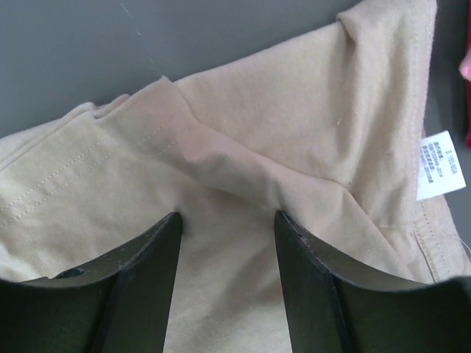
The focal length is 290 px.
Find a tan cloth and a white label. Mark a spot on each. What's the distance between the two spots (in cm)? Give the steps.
Tan cloth: at (305, 128), depth ≈ 14.9 cm
White label: at (440, 176), depth ≈ 14.1 cm
Offset in the image plane ≈ 7.0 cm
Depth offset = 14.9 − 14.1 = 0.8 cm
Straight-line distance = √(offset in the image plane² + depth offset²) = √(7.0² + 0.8²) = 7.0 cm
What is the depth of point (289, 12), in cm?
14.7
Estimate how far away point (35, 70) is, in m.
0.143
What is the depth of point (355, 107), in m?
0.137
